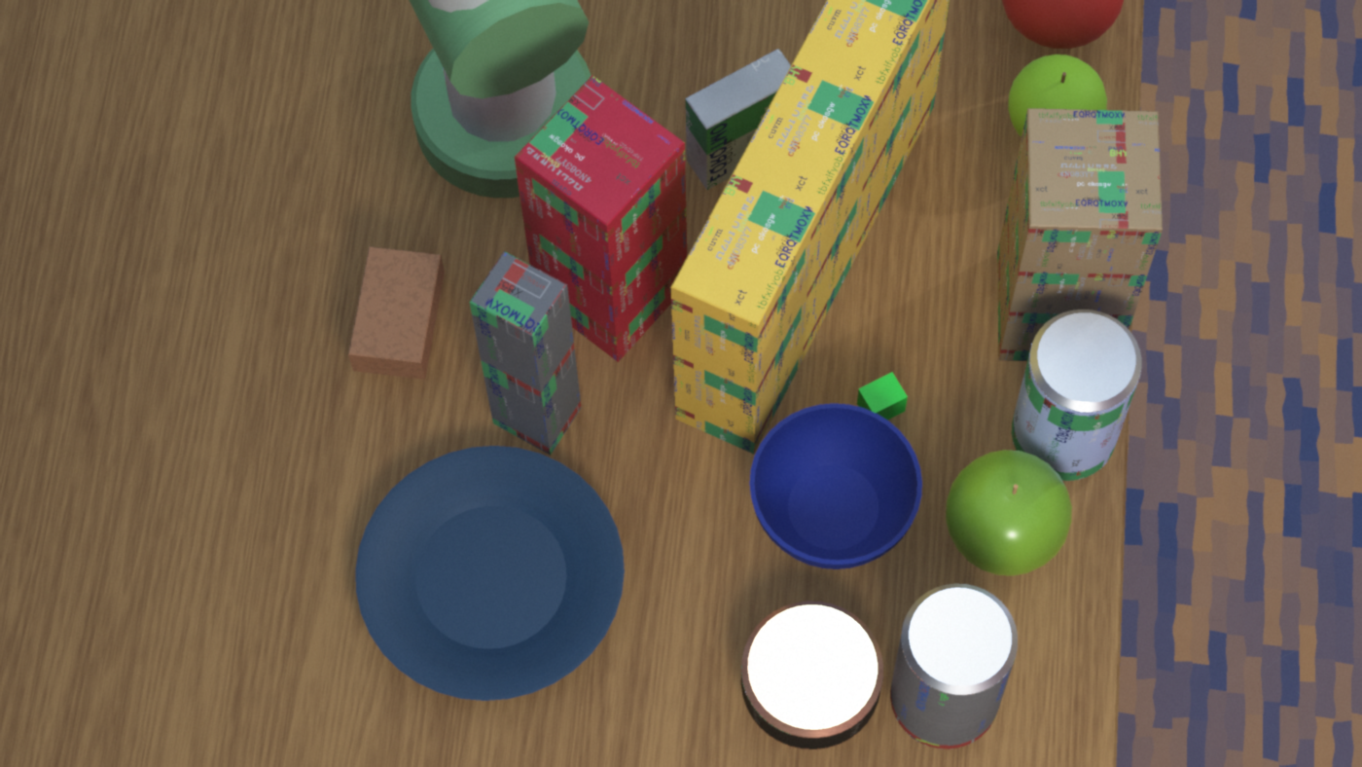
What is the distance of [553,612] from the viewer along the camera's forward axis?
1721 millimetres

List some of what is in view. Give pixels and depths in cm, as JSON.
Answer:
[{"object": "can", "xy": [952, 665], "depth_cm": 158.2}]

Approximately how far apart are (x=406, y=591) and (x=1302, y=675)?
1.00 m

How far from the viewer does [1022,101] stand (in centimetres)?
180.6

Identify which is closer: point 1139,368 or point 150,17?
point 1139,368

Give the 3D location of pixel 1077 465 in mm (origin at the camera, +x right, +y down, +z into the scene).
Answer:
(244, 51, 1726)

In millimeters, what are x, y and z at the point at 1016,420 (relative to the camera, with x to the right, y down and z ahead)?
(208, 23, 1737)

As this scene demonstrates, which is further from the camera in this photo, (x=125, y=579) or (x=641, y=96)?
(x=641, y=96)

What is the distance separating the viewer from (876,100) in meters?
1.64

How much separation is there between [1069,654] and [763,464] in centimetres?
22.0

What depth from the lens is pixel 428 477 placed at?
68.74 inches

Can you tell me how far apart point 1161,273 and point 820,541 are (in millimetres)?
934

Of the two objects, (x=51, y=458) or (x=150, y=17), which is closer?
(x=51, y=458)

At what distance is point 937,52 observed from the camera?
1.77m

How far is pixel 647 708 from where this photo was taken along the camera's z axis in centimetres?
170.0

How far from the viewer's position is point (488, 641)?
171.4 cm

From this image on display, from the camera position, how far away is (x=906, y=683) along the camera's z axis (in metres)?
1.62

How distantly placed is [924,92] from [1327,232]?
0.91 m
